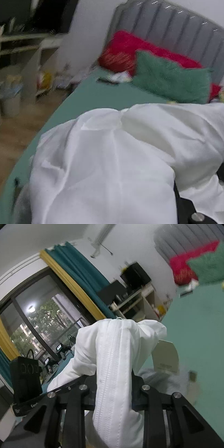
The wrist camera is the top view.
**Question:** Is the grey padded headboard near (176, 28) less than 400 cm out from the lens?
**Answer:** yes

**Question:** Is the bed near (106, 98) less than 40 cm out from the lens?
**Answer:** no

**Question:** Is pixel (184, 111) less than 7 cm out from the lens?
**Answer:** no

**Question:** Is the green pillow near (170, 80) less than 300 cm out from the lens?
**Answer:** yes

